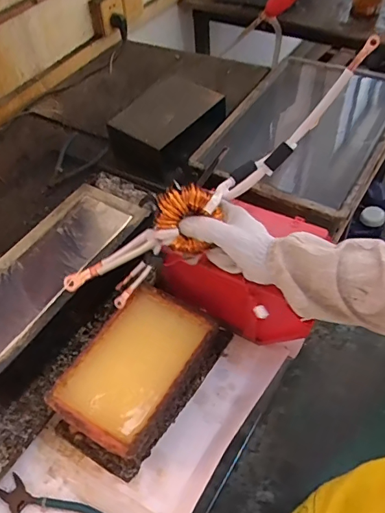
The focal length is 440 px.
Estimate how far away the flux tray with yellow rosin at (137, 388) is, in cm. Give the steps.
Endpoints: (187, 305), (82, 452)
Physical size: about 23.3 cm
Apparent size = sqrt((187 - 82)^2 + (452 - 305)^2) = 181 px
Depth = focal length * physical size / apparent size = 440 * 23.3 / 181 = 56.6 cm
